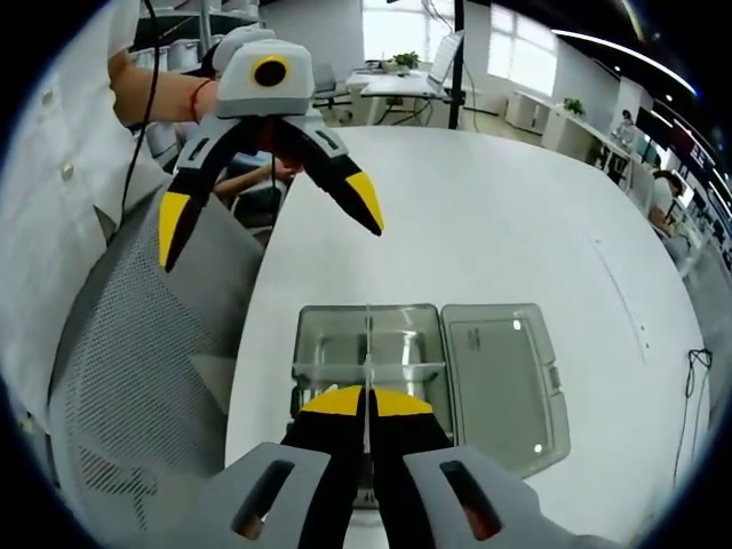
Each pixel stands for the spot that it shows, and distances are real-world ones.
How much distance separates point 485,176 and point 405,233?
10.53 inches

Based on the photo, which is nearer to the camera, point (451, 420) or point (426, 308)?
point (451, 420)

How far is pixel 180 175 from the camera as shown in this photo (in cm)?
11.6

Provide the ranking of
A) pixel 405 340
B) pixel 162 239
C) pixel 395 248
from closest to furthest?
1. pixel 162 239
2. pixel 405 340
3. pixel 395 248

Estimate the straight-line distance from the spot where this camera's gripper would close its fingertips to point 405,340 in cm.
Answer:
10.7

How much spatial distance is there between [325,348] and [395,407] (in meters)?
0.147

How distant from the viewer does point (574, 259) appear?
0.942 feet

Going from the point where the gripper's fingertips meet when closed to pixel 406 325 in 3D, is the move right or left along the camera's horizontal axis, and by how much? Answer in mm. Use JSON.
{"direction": "right", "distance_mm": 33}

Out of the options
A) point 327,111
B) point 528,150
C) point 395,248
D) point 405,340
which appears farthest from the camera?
point 327,111

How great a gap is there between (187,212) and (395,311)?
0.575 ft

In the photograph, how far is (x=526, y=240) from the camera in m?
0.311

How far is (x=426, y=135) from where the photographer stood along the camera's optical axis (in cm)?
56.5

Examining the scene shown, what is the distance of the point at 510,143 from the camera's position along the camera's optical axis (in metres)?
0.583

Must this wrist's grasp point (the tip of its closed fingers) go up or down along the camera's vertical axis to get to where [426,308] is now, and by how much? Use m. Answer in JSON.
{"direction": "up", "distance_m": 0.038}

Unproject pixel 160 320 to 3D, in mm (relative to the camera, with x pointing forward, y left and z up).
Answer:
(171, 202, -40)

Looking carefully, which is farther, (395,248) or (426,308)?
(395,248)

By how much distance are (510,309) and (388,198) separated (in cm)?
25.3

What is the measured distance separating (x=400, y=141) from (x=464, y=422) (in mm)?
596

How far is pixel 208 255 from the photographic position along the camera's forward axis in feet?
0.772

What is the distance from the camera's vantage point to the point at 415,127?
61.1cm

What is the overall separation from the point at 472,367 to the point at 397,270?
0.143 m

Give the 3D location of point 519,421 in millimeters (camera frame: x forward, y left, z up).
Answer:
(150, -131, -121)

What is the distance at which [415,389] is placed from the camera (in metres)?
0.198

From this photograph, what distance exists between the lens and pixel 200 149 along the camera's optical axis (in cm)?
12.3

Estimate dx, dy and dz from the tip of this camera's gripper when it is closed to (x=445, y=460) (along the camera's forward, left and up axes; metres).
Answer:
(-0.074, -0.018, 0.011)

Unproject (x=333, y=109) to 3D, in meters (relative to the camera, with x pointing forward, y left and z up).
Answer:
(3.153, 0.531, 2.732)

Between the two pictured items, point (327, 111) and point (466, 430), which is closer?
point (466, 430)
